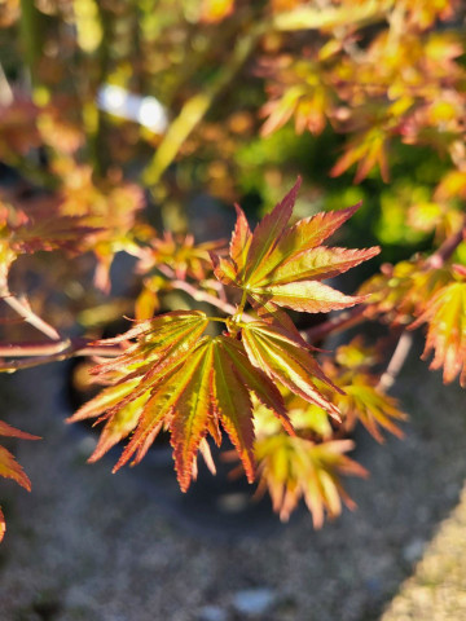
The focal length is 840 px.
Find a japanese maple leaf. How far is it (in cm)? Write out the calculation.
Pixel: (181, 393)
Endpoints: (86, 404), (280, 393)
Span in the image = sqrt((280 - 86)**2 + (404 - 393)**2) = 194 px
True span ~ 5.6 cm
Distance = focal length * true span / span in the image = 840 * 5.6 / 194 = 24.2 cm
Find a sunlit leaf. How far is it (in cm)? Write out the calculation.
Pixel: (306, 474)
Endpoints: (256, 458), (366, 475)
Span in the image = sqrt((366 - 256)**2 + (475 - 458)**2) = 111 px
True span ~ 4.6 cm
Distance = focal length * true span / span in the image = 840 * 4.6 / 111 = 34.8 cm
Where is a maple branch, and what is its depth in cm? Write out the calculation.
Pixel: (335, 324)
Endpoints: (306, 337), (364, 311)
Span in the image = sqrt((364 - 306)**2 + (337 - 311)**2) = 64 px
True span ~ 2.2 cm
Distance = focal length * true span / span in the image = 840 * 2.2 / 64 = 28.9 cm
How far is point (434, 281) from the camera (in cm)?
28.4
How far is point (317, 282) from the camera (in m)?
0.24
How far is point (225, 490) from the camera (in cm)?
44.0
